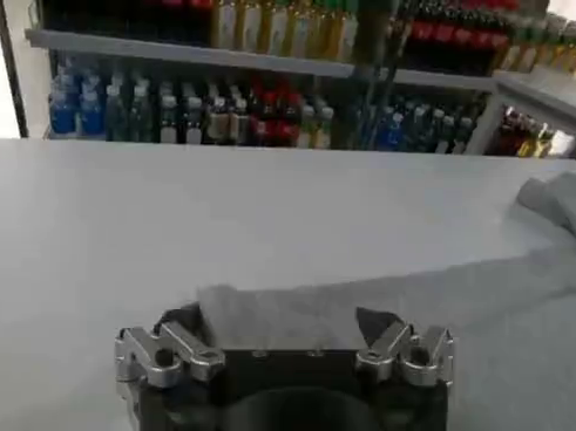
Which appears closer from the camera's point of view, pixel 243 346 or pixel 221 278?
pixel 243 346

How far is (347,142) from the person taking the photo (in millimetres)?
1293

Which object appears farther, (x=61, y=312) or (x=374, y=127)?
(x=374, y=127)

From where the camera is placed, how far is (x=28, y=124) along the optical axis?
98.9 centimetres

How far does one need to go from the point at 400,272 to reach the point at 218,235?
13.9 centimetres

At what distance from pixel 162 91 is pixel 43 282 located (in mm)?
1017

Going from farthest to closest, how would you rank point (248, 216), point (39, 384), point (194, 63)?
1. point (194, 63)
2. point (248, 216)
3. point (39, 384)

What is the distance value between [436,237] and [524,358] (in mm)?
123

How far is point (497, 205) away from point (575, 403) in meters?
0.239

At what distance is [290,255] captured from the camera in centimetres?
28.7

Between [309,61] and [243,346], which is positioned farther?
[309,61]

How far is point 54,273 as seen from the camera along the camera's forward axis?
226 mm

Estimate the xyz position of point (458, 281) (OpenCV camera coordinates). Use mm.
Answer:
(128, 50, 302)

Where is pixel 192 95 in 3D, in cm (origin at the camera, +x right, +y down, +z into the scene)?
(-29.2, -36.7, 116.6)

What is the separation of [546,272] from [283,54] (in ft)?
3.203

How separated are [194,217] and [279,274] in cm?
8.6

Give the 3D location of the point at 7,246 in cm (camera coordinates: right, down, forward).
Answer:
(-18.2, 2.0, 23.5)

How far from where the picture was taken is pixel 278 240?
0.985ft

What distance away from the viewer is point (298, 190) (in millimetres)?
370

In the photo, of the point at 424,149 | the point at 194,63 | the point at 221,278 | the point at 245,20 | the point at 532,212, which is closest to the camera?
the point at 221,278

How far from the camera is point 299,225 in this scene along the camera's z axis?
12.70 inches

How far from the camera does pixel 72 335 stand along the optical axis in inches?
7.66

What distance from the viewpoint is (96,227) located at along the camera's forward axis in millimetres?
268
